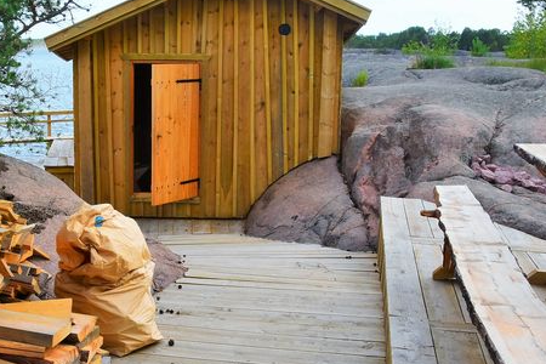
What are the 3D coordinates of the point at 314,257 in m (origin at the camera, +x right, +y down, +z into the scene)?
(0.41, 0.76, 8.04)

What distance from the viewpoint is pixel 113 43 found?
10.0m

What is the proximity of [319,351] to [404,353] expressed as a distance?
0.97m

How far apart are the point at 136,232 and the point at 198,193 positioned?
16.2 feet

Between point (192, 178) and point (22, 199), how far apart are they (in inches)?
152

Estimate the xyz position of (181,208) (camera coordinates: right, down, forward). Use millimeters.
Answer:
(-1202, 339, 10410)

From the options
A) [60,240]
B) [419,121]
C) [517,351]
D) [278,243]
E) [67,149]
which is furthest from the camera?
[67,149]

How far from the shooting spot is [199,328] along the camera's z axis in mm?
5763

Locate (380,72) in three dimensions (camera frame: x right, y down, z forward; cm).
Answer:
(194, -201, 1538)

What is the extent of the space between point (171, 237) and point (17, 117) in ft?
7.75

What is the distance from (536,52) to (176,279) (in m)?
14.6

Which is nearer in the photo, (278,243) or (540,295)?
(540,295)

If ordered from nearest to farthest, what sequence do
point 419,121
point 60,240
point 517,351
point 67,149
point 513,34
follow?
point 517,351, point 60,240, point 419,121, point 67,149, point 513,34

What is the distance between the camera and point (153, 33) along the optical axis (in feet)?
33.0

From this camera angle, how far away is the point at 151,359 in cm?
511

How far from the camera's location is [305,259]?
26.2 ft

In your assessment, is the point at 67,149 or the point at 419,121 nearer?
the point at 419,121

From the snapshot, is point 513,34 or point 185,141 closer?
point 185,141

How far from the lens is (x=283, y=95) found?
10.3 metres

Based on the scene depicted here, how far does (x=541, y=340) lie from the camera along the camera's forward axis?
3149 millimetres

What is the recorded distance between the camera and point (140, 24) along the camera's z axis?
10.0 metres

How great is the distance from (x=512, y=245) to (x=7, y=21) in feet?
19.8

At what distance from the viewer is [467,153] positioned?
10.1 metres
